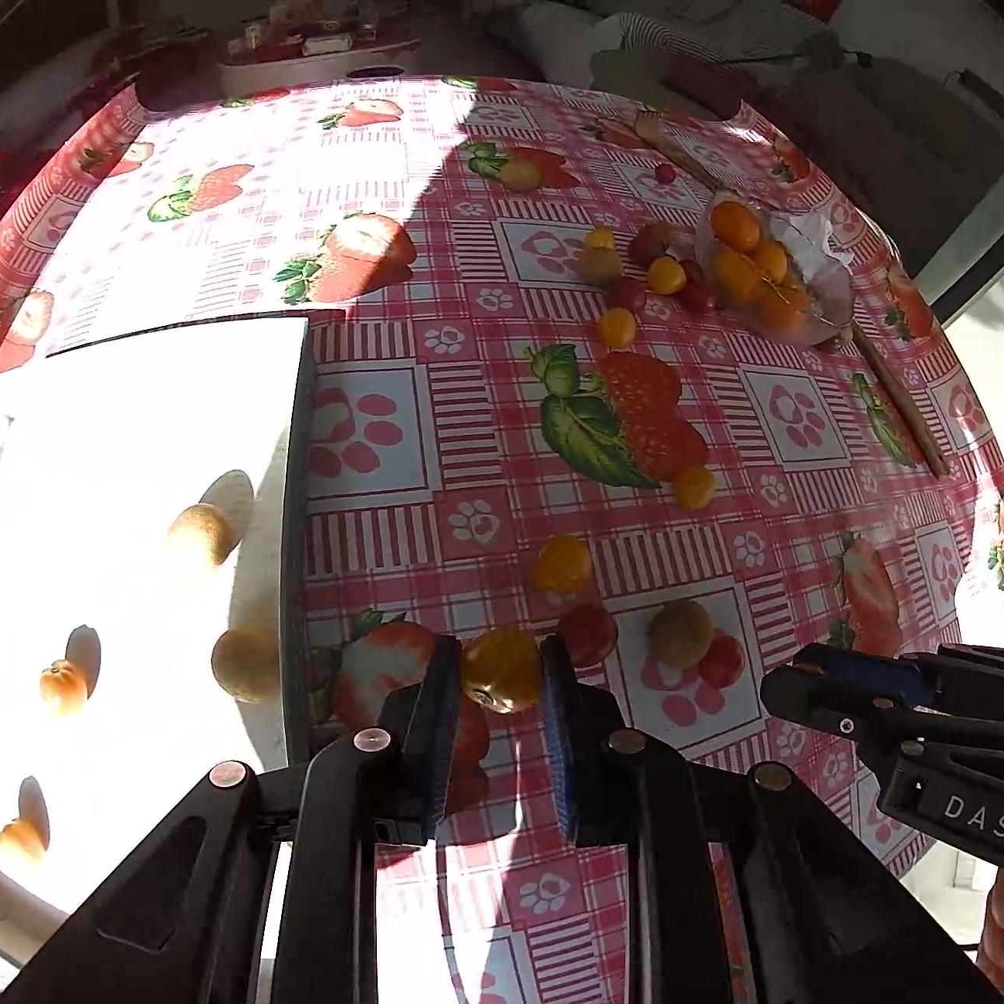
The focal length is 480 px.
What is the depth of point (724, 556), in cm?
19.7
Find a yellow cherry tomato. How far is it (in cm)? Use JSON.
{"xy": [503, 674], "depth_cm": 10.8}
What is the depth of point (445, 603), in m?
0.170
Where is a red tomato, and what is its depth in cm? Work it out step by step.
Position in the image: (588, 629)
Opposite edges: (575, 606), (602, 660)
Size in pixels = √((602 - 575)² + (660 - 606)²) = 60 px
Physical size ≈ 2.1 cm
Distance from the camera = focal length × physical size / size in pixels = 480 × 2.1 / 60 = 16.8 cm
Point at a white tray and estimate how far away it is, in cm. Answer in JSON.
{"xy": [172, 412], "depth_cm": 17.2}
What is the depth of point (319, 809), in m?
0.057
